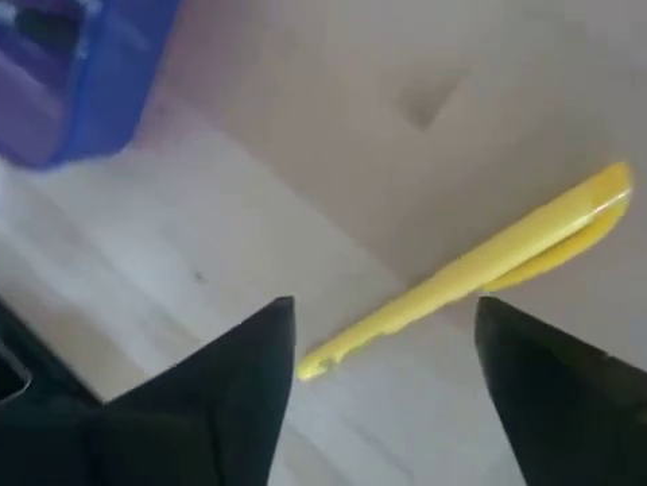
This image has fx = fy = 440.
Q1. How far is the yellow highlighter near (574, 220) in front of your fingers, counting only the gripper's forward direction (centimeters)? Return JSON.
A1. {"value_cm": 2.0}

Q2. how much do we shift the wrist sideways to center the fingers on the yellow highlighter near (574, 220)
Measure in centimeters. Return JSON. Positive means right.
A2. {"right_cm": 5.2}

